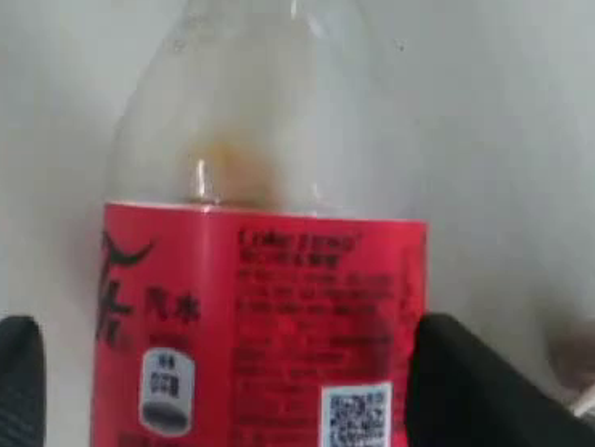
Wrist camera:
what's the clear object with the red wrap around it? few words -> plastic drink bottle
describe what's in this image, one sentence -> A close-up, slightly blurry view of a clear plastic bottle with a red label lying on a pale surface, with dark gripper fingers at both sides.
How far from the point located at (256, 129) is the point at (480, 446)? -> The distance of the point at (480, 446) from the point located at (256, 129) is about 6.4 cm.
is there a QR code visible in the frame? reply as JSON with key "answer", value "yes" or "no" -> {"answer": "yes"}
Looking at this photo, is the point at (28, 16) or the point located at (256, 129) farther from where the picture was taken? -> Of the pair the point at (28, 16) and the point located at (256, 129), the one farther out is the point at (28, 16).
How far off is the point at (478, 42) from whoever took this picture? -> The depth of the point at (478, 42) is 20.5 cm.
